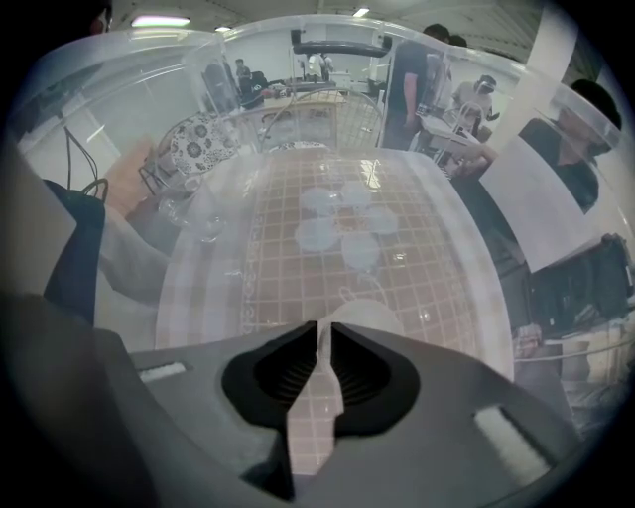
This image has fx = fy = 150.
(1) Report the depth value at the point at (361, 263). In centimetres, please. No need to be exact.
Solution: ~21 centimetres
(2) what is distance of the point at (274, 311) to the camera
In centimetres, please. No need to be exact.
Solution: ~19 centimetres
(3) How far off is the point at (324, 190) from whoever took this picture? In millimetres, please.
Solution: ~282 millimetres
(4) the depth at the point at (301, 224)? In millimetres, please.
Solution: ~247 millimetres
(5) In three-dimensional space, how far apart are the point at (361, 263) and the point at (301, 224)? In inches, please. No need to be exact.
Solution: ~5 inches
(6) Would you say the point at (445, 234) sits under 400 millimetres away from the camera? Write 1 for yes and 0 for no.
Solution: 1
